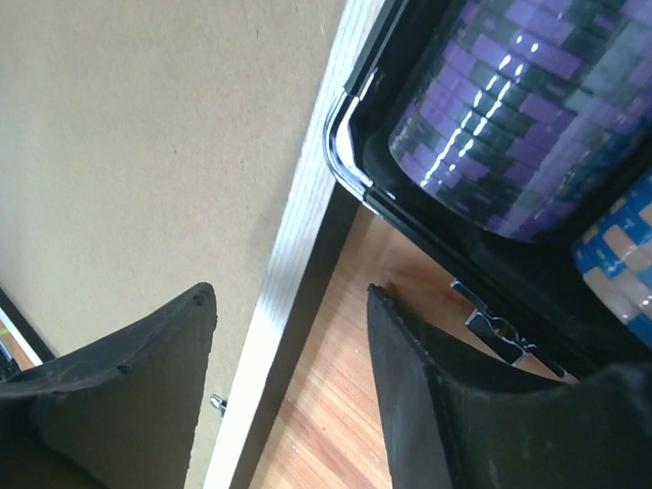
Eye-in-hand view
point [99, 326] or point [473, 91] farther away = point [99, 326]
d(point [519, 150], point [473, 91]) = 0.5 in
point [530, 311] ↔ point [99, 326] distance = 10.3 in
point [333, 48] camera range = 4.7 in
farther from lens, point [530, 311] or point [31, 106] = point [31, 106]
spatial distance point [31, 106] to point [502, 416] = 11.7 in
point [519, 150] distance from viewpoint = 2.8 in
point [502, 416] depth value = 1.8 in
